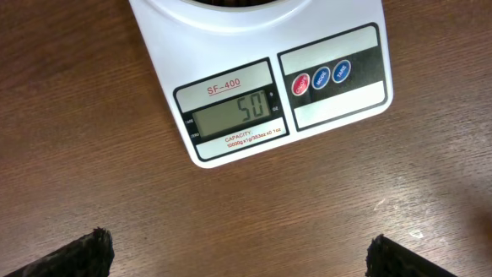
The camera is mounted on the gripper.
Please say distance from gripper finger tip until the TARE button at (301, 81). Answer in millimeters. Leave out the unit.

129

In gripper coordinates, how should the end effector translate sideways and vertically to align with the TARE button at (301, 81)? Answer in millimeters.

39 right; 33 up

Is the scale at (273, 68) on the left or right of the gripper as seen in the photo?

right

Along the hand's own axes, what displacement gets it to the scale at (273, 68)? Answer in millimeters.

20 right; 42 up; 118 forward

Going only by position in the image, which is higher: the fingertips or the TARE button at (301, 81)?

the TARE button at (301, 81)

